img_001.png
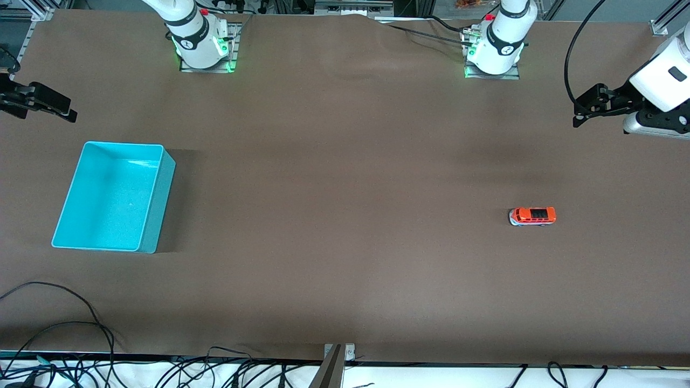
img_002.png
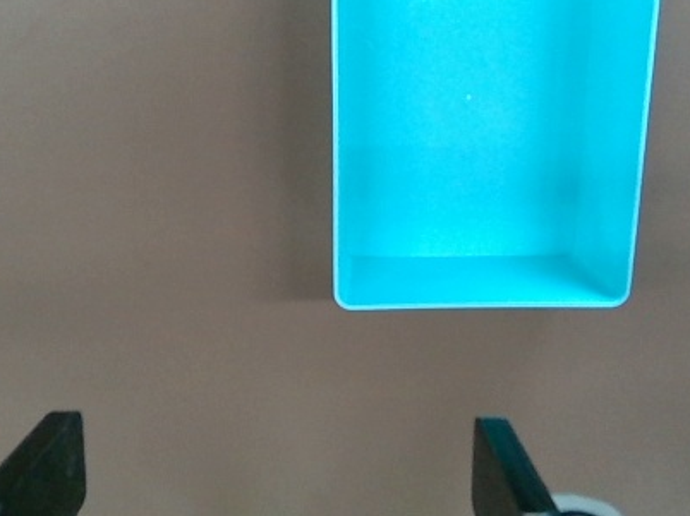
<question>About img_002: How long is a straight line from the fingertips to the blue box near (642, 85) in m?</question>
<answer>~0.445 meters</answer>
